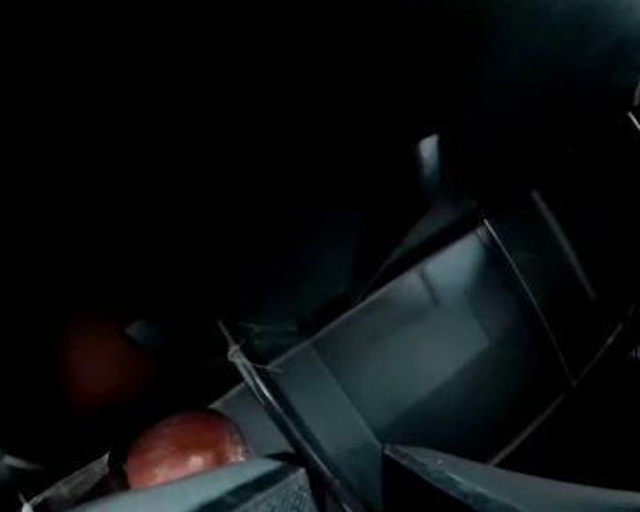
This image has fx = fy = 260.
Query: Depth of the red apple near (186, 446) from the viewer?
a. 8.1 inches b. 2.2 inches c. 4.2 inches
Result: c
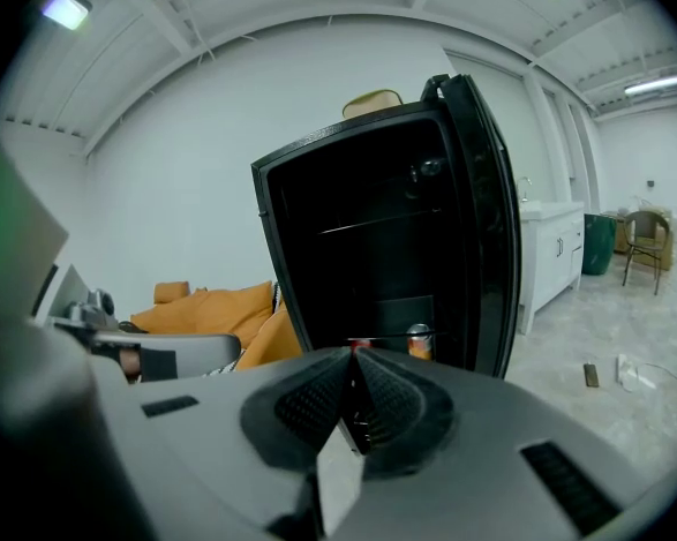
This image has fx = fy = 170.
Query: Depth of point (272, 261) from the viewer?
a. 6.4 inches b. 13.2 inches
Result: b
